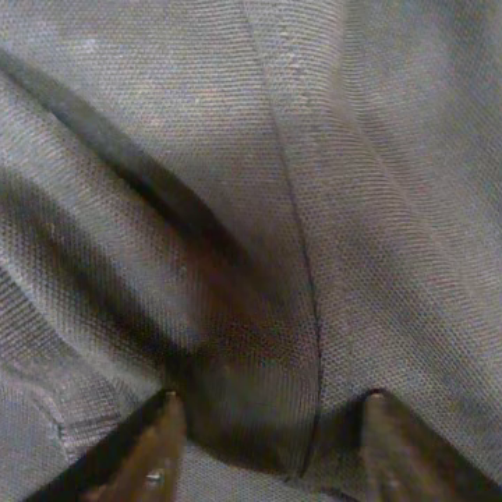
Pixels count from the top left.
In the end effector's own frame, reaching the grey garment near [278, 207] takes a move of 0 cm right, 4 cm up and 2 cm forward.
